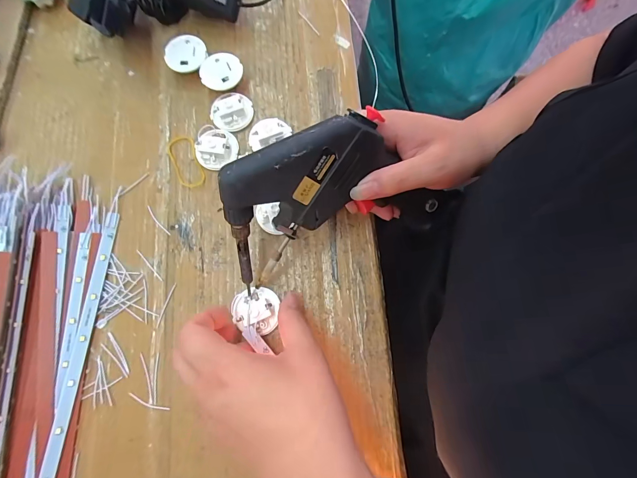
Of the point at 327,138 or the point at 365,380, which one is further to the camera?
the point at 365,380

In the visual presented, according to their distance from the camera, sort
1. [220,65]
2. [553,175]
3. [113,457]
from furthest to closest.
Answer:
[220,65] → [113,457] → [553,175]

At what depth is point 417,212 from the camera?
27.6cm

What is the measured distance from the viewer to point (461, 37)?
1.885 ft

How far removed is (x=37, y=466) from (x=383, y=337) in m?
0.27

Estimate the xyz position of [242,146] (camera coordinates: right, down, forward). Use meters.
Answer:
(-0.070, -0.086, 0.298)

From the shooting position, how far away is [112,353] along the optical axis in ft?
0.86

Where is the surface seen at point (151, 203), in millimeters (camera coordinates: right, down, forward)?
(-149, -32, 290)

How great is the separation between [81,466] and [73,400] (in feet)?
0.16

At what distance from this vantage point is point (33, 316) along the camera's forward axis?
0.26 metres

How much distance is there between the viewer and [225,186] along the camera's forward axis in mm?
198

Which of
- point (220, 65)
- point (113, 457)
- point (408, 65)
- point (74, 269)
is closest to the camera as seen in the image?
point (113, 457)

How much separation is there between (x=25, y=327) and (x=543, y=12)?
31.80 inches

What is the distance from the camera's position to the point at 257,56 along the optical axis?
12.70 inches

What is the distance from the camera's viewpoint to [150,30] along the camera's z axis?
33.0cm

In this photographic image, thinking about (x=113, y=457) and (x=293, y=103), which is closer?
(x=113, y=457)

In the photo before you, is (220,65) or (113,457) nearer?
(113,457)

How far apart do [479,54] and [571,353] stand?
25.31 inches

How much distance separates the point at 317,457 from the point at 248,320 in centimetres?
11.3

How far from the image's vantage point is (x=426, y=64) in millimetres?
637

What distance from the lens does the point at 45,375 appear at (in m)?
0.25

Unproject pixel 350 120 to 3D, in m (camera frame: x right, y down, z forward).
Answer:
(0.021, -0.077, 0.210)

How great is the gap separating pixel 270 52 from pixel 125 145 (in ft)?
0.55
